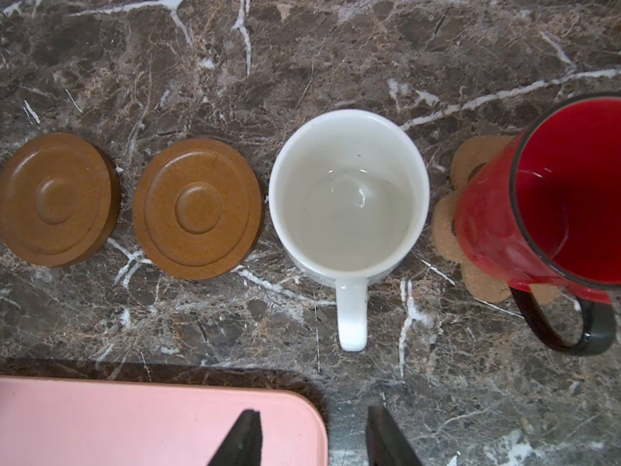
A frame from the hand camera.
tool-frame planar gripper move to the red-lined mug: right by 18.0 centimeters and up by 2.0 centimeters
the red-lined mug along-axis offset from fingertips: 12.7 centimeters
